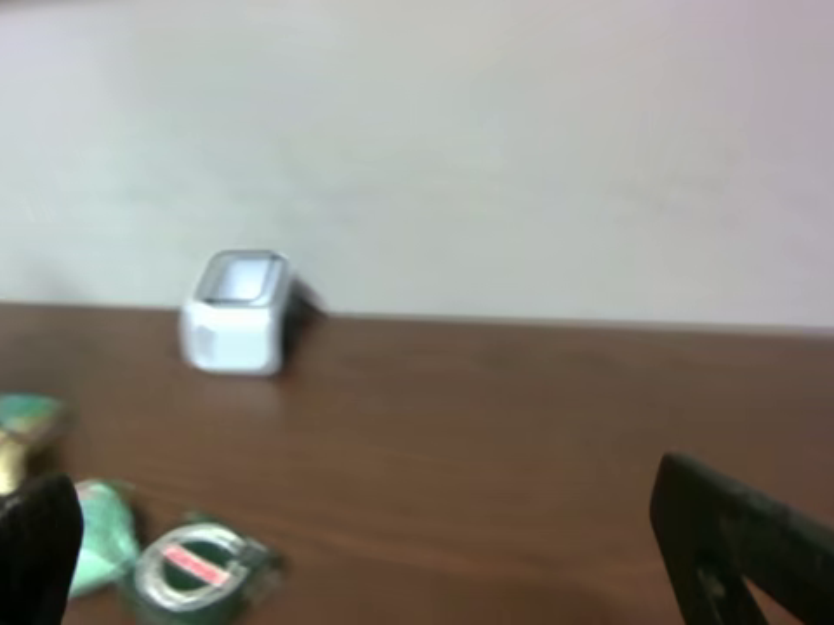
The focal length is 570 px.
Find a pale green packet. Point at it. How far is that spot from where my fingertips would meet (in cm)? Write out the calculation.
Where the fingertips would meet: at (351, 517), depth ≈ 9.5 cm
Pale green packet: at (108, 549), depth ≈ 31.5 cm
Forward = object depth - fingertip depth = 31.5 - 9.5 = 22.0 cm
Right of the fingertips ≈ -13.7 cm
Down from the fingertips ≈ 10.0 cm
Straight-line distance = sqrt(forward^2 + right^2 + down^2) = sqrt(22.0^2 + (-13.7)^2 + 10.0^2) = 27.8 cm
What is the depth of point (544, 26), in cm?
49.9
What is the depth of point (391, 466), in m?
0.40
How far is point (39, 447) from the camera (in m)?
0.45
